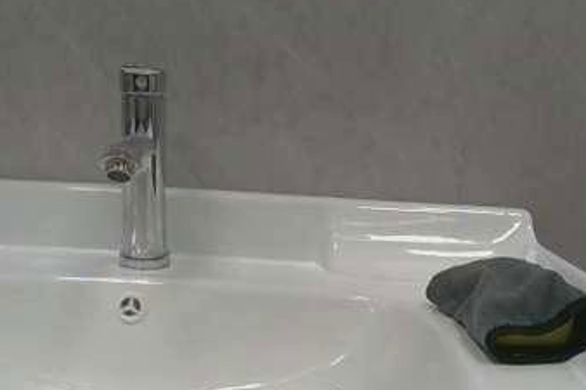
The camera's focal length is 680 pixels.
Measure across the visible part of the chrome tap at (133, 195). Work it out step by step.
True span: about 19.2 cm
Endpoints: (130, 66), (136, 267)
Span in the image = sqrt((136 - 130)^2 + (267 - 66)^2) = 201 px
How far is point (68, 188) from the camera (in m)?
0.710
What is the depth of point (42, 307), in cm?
62.7
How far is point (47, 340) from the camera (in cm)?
62.7
